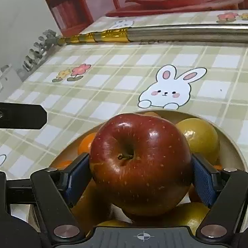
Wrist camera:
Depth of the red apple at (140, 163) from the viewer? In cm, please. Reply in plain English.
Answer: The z-distance from the camera to the red apple at (140, 163) is 11.7 cm.
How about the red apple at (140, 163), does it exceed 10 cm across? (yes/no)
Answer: No.
